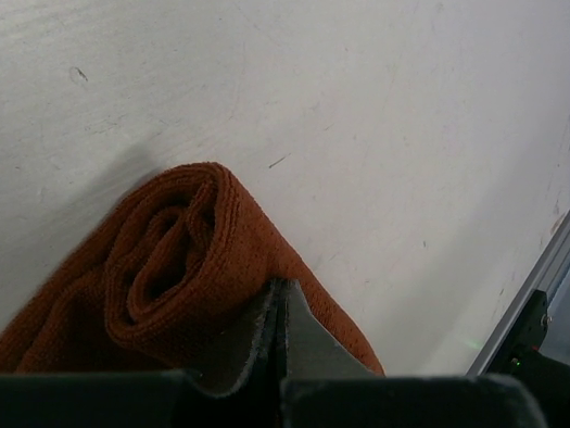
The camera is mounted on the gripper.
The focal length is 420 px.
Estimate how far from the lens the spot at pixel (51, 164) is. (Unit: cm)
12.8 cm.

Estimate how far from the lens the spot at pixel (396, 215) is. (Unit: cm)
25.2 cm.

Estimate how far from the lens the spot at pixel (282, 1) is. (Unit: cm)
17.2 cm.

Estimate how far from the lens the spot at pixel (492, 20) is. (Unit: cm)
29.1 cm.

